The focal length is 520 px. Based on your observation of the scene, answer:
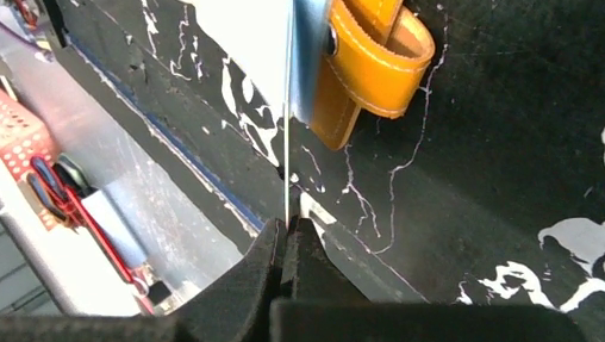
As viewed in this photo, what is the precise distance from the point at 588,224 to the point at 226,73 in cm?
15.6

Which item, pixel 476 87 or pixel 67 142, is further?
pixel 67 142

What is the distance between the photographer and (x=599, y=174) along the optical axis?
112 mm

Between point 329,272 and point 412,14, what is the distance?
68 millimetres

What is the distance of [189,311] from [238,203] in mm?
226

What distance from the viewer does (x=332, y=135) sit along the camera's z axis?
0.163 m

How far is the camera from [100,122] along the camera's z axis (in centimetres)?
47.9

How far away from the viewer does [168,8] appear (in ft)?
0.770

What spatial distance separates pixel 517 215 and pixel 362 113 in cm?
5.7

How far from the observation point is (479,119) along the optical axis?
13.0 cm

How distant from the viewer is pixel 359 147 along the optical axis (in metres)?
0.179

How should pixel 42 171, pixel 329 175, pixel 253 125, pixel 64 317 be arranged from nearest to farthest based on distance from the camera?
pixel 64 317 < pixel 329 175 < pixel 253 125 < pixel 42 171

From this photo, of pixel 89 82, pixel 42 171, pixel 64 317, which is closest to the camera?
pixel 64 317

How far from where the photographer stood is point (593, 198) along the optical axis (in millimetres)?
117

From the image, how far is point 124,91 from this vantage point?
36.2 cm

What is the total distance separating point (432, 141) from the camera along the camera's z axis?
0.148 m

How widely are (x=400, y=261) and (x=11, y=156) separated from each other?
2.362 ft

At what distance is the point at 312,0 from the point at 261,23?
0.111 feet

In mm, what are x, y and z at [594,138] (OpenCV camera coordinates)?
(63, -7, 109)

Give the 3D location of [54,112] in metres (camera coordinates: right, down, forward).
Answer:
(-0.307, -0.072, 0.643)

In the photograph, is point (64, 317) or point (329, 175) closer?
point (64, 317)

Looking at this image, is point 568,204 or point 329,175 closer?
point 568,204

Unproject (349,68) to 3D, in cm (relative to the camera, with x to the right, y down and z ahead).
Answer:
(1.2, -2.6, 13.2)
